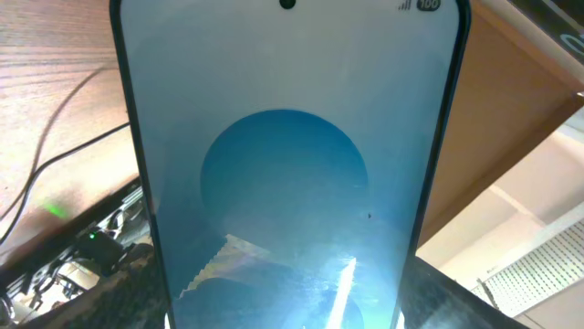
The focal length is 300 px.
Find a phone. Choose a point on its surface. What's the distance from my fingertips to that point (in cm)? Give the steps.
Where the fingertips would meet: pixel (289, 270), depth ≈ 9.5 cm
Phone: pixel (288, 91), depth ≈ 7.0 cm
Forward = object depth - fingertip depth = 7.0 - 9.5 = -2.5 cm
Right of the fingertips ≈ 0.0 cm
Down from the fingertips ≈ -5.1 cm
Total distance = √(forward² + right² + down²) = √((-2.5)² + 0.0² + (-5.1)²) = 5.7 cm
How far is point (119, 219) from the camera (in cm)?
59.1
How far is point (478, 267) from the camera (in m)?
3.123
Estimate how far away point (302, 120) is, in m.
0.073
